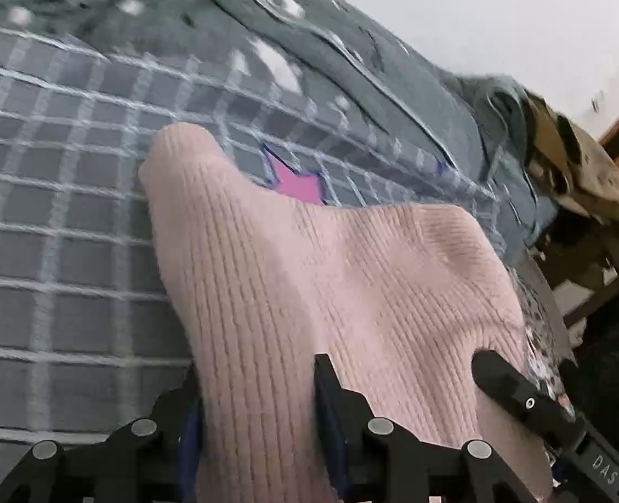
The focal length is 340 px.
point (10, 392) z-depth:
9.1 cm.
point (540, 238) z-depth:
82.2 cm.
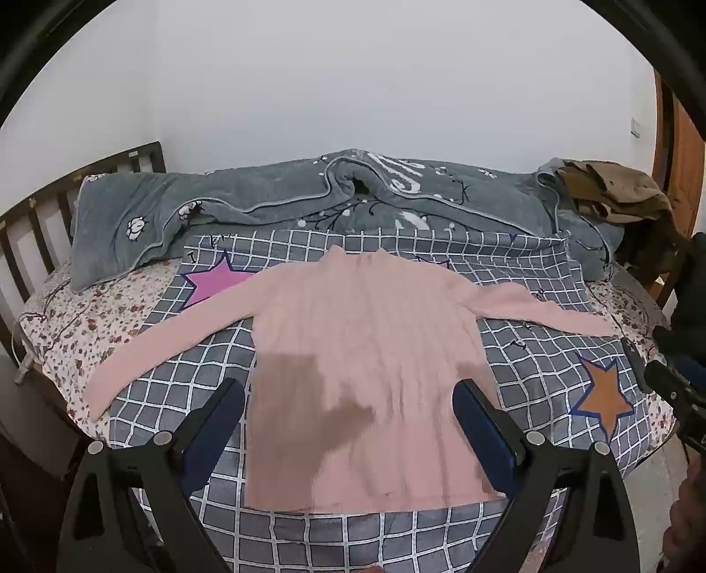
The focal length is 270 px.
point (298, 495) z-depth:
24.3 cm.
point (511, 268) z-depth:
60.3 cm.
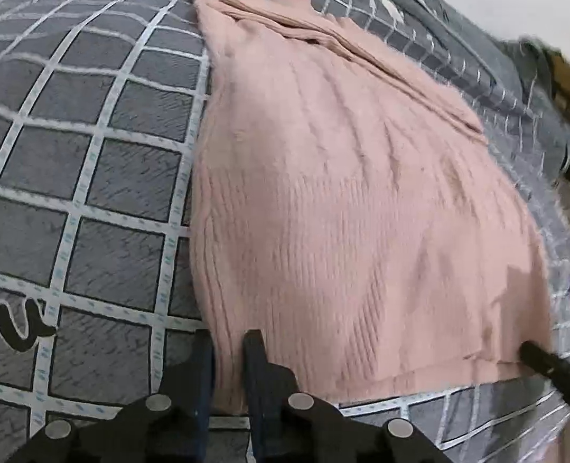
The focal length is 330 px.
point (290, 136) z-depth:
15.2 cm.
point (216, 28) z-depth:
20.2 cm.
